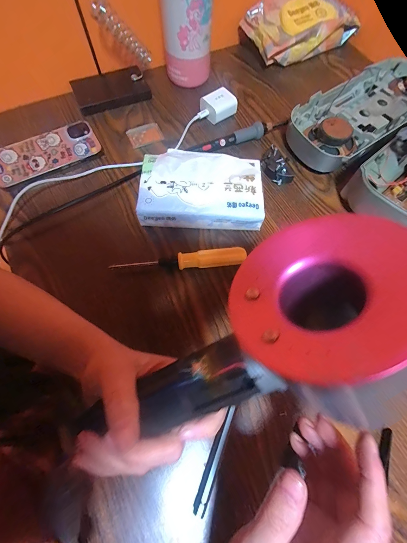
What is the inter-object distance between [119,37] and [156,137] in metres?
0.14

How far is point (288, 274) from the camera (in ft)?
0.39

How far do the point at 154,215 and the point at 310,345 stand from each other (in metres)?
0.23

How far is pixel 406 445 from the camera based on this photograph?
0.747 feet

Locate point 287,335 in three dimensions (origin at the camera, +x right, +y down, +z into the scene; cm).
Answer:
(3.4, 2.6, 9.6)

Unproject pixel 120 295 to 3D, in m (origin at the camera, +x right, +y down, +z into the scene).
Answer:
(-0.098, 0.029, 0.281)

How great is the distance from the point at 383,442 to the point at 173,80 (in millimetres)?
548

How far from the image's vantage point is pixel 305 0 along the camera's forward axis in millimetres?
413

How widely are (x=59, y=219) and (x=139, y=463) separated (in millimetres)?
298

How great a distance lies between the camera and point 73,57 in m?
0.38

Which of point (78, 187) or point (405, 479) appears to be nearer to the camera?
point (405, 479)

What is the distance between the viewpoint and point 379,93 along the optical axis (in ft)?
1.21

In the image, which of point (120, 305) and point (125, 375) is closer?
point (125, 375)

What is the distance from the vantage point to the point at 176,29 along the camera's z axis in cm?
32.6

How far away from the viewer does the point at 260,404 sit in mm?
239

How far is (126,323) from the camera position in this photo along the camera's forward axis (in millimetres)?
268

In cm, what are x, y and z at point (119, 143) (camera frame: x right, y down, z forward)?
(-12.6, -19.1, 35.9)

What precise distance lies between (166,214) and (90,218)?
0.11 metres

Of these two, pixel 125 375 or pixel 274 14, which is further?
pixel 274 14

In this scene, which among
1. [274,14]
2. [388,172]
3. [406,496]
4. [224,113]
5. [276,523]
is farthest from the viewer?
[274,14]

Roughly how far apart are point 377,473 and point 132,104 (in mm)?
496

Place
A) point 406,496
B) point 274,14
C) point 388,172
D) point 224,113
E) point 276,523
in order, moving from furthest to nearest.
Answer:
point 274,14, point 224,113, point 388,172, point 406,496, point 276,523

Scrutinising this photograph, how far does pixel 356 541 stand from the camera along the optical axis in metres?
0.12
